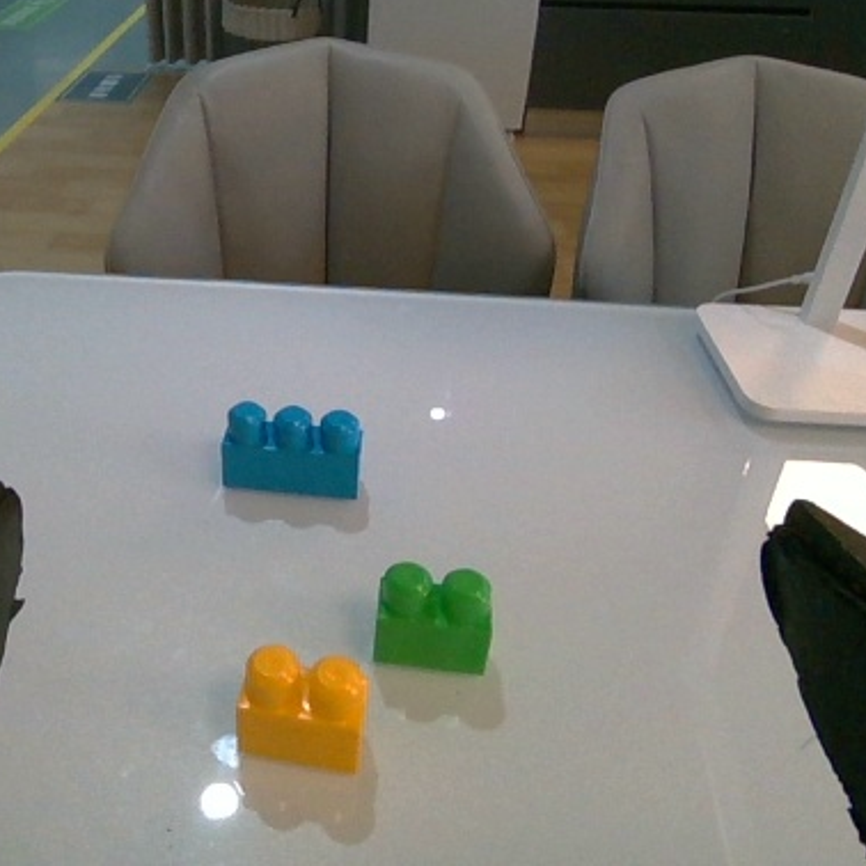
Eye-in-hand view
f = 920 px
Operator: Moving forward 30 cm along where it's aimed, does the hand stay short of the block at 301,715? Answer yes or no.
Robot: No.
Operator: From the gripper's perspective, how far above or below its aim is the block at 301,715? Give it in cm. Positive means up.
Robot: -31.8
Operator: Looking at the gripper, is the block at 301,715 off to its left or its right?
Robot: left
